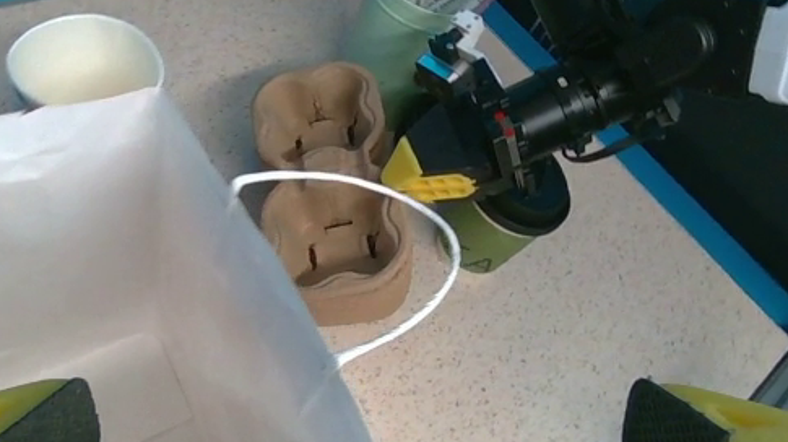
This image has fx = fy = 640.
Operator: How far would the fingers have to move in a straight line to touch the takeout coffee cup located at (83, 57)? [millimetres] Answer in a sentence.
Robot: Distance from the claw tips to the takeout coffee cup located at (83, 57) is estimated at 374 mm.
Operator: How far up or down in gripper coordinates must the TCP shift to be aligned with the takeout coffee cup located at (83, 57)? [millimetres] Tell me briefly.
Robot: Move 39 mm down.
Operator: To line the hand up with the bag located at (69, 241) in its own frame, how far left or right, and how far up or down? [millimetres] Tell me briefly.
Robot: It's 147 mm left and 97 mm down.
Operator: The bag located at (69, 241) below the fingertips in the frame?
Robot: No.
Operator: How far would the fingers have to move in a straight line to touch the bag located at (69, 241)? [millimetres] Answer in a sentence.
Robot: Distance from the claw tips to the bag located at (69, 241) is estimated at 266 mm.
